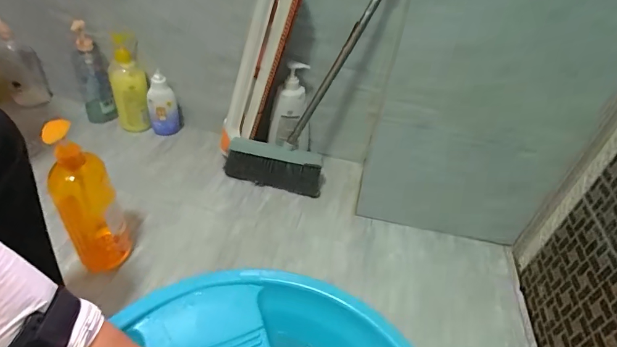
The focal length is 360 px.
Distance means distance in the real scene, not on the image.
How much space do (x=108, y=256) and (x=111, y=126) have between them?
468 millimetres

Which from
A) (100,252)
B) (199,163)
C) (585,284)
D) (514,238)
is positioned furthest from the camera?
(199,163)

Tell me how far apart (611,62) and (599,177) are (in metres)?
0.18

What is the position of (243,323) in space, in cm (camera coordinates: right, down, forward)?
(-9.1, 21.1, 51.2)

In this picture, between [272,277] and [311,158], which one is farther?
[311,158]

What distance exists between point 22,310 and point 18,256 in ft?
0.15

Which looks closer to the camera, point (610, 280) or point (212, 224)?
point (610, 280)

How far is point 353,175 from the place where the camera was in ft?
3.05

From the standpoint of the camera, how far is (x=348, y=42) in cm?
74.4

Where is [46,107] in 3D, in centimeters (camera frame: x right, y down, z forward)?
(-76.9, -19.3, 107.1)

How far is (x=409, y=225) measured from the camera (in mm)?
853

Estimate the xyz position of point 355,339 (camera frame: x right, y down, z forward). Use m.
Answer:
(0.066, 0.232, 0.510)

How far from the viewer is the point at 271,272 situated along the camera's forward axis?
545 mm

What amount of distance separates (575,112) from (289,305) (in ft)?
1.91

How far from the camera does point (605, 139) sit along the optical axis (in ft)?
1.99

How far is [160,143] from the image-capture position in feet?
3.28

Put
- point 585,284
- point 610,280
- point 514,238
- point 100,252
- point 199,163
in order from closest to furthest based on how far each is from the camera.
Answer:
point 610,280, point 585,284, point 100,252, point 514,238, point 199,163

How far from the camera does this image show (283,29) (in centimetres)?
78.6

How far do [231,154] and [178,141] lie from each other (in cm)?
20.4

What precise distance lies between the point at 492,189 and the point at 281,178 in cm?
46.6

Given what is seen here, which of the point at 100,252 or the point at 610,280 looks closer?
the point at 610,280

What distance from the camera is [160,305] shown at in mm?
496

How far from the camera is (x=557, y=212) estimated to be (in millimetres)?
693
